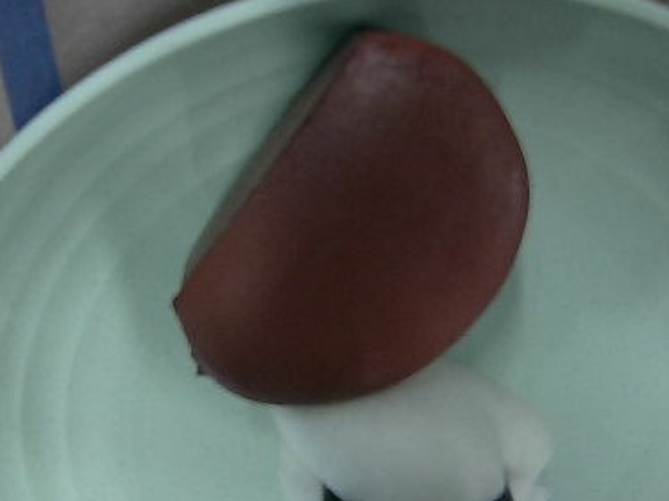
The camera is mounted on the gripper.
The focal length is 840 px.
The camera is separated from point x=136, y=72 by 15.4 centimetres.
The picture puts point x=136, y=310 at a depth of 18.3 centimetres.
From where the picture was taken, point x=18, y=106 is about 16.8 centimetres away.
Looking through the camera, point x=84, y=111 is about 15.7 centimetres away.
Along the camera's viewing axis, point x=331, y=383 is 16.2 centimetres out.
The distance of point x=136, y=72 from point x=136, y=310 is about 5.4 centimetres.
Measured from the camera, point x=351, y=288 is 15.5 centimetres away.
